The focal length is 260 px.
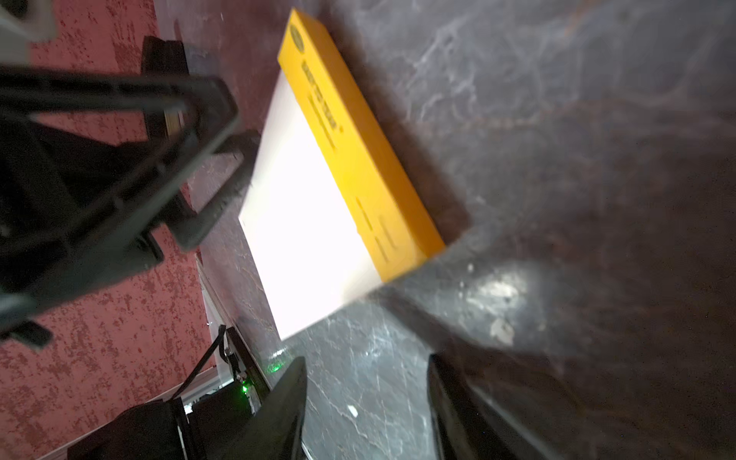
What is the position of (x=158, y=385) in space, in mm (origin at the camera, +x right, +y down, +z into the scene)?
(-428, 312, 539)

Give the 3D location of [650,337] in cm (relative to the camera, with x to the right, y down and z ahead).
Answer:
(5.7, 2.1, 5.1)

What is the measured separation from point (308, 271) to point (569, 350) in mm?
111

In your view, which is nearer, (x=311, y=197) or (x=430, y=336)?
(x=430, y=336)

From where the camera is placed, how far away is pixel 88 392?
459mm

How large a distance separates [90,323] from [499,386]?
0.62 meters

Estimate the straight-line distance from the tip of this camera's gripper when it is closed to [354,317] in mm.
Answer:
34

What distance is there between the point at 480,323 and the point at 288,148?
0.10m

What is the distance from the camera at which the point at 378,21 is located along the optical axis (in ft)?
0.27

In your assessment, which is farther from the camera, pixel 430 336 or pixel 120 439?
pixel 120 439

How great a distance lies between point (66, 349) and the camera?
421mm

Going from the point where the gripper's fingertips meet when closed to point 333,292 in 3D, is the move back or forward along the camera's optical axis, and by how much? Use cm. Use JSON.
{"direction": "forward", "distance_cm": 2.9}

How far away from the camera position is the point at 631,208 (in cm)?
4.9

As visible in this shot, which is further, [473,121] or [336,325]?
[336,325]

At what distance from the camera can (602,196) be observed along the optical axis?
0.05 metres

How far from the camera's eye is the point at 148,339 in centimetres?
49.9

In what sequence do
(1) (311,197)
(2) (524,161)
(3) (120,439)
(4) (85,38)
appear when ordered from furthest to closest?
(4) (85,38) > (3) (120,439) > (1) (311,197) > (2) (524,161)

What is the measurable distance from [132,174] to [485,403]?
0.13 m

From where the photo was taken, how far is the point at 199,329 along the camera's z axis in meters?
0.56

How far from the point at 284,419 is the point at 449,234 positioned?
2.66 inches

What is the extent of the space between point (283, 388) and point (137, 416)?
0.28m

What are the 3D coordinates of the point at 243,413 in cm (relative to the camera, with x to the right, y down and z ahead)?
(-13.2, 19.4, 28.4)

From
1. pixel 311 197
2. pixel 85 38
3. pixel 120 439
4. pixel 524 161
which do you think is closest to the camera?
pixel 524 161

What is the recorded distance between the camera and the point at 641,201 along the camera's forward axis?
48 millimetres

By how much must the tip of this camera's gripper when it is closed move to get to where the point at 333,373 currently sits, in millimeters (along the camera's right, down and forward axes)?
(-19, 35, 65)

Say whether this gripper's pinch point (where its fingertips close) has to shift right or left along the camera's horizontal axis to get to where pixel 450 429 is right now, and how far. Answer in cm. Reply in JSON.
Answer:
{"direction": "right", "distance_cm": 2.4}

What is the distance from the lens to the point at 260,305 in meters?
0.25
